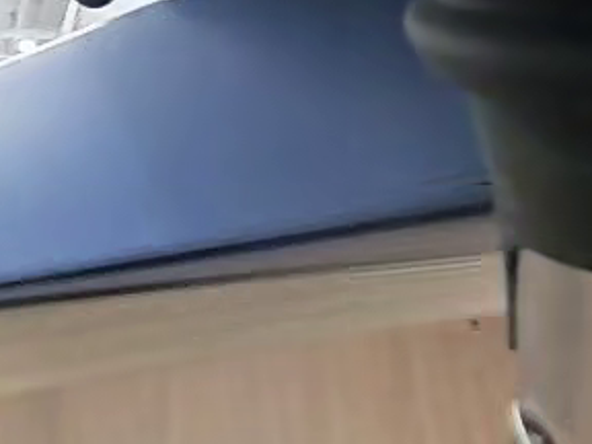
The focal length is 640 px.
Using depth, how far is the spot at pixel [183, 171] from the spot at pixel [120, 368]?
1. 2 cm
2. 5 cm
2
How far from the camera would you say the spot at pixel [64, 253] is?
1. 14 cm
2. 28 cm
3. 20 cm
4. 10 cm
4
I need to know which is nearer the camera, the spot at pixel [153, 126] or the spot at pixel [120, 368].
1. the spot at pixel [153, 126]
2. the spot at pixel [120, 368]
1
Roughly how far is the spot at pixel [153, 126] from the spot at pixel [549, 412] in the actual scene?
1. 4 cm
2. 6 cm
2
Farther one, the spot at pixel [48, 373] or the spot at pixel [183, 171]?
1. the spot at pixel [183, 171]
2. the spot at pixel [48, 373]
2
What's the distance between the spot at pixel [64, 253] and the spot at pixel [48, 373]?
1. 3 cm
2. 6 cm
3. 2 cm
4. 12 cm
1
Looking at this photo, would you say the spot at pixel [549, 412] is nearer to the camera than the spot at pixel [278, 292]?
1. Yes
2. No
1
